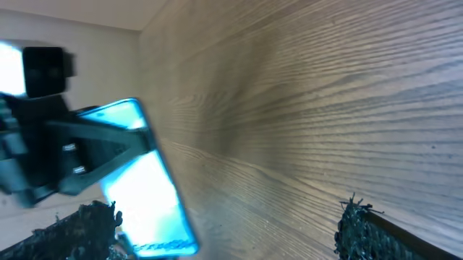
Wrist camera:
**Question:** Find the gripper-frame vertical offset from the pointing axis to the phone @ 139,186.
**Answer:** 66 mm down

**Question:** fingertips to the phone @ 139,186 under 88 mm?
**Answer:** no

